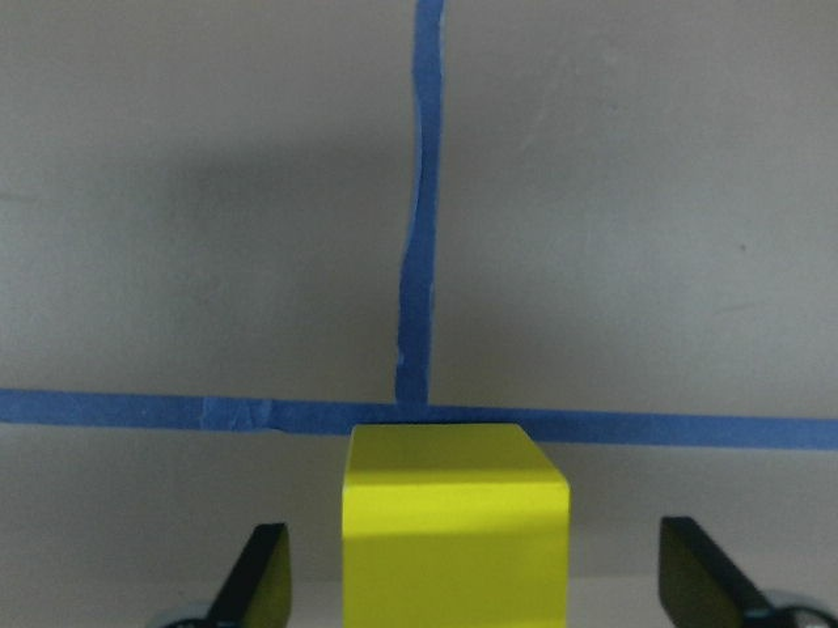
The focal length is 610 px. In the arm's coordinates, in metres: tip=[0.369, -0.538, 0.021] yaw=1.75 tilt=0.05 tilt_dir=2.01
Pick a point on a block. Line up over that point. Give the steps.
Block: at (452, 522)
Going straight down, the gripper lands at: (469, 533)
Offset right in the picture ≈ -0.007 m
Offset up in the picture ≈ 0.014 m
Picture right, in the arm's axes = (cos(yaw), sin(yaw)) = (cos(1.75), sin(1.75)) = (-0.178, 0.984)
Picture up, in the arm's axes = (-sin(yaw), cos(yaw)) = (-0.984, -0.178)
Move = offset right × picture right + offset up × picture up = -0.007 × (-0.178, 0.984) + 0.014 × (-0.984, -0.178) = (-0.013, -0.009) m
New position = tip + move = (0.369, -0.538) + (-0.013, -0.009) = (0.356, -0.547) m
Length of the move = √((-0.013)² + (-0.009)²) = 0.016 m
Lined up already (within 0.02 m)? 0.016 < 0.02, so yes
